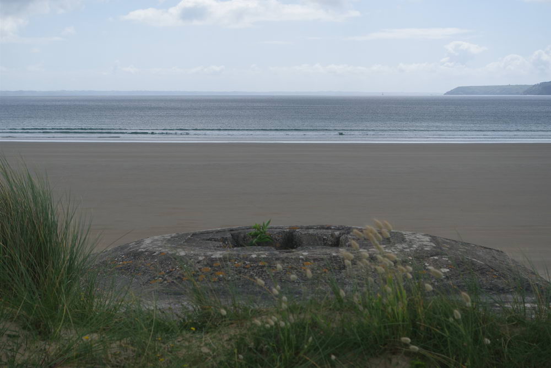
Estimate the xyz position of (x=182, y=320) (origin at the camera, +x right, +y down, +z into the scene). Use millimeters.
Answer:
(-563, 820, 3354)

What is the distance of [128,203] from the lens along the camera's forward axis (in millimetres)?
9836

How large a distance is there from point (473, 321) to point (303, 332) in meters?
0.90

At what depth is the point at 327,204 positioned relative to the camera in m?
9.78

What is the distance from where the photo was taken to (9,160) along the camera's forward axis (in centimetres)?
1609

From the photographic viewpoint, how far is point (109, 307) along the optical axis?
11.1 ft

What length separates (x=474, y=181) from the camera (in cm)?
1248

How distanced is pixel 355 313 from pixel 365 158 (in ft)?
47.3

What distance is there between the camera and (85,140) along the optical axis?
2509cm

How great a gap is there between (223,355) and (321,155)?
15279 mm

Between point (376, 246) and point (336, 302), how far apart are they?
0.63 meters

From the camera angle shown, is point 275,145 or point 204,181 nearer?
point 204,181

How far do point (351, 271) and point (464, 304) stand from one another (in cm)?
93

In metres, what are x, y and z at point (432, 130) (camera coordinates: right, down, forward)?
(12.27, -4.17, 43.44)

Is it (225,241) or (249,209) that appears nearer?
(225,241)

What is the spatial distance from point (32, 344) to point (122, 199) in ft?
24.5

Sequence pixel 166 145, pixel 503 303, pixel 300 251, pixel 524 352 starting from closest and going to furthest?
1. pixel 524 352
2. pixel 503 303
3. pixel 300 251
4. pixel 166 145

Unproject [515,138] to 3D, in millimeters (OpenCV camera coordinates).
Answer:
(13666, -2604, 31703)

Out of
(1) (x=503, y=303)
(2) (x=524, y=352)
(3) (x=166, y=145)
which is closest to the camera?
(2) (x=524, y=352)

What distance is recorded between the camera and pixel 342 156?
57.6 feet

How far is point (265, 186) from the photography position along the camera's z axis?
11.6 metres

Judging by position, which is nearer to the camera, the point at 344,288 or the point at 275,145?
the point at 344,288

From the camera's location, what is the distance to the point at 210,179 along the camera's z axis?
1256cm
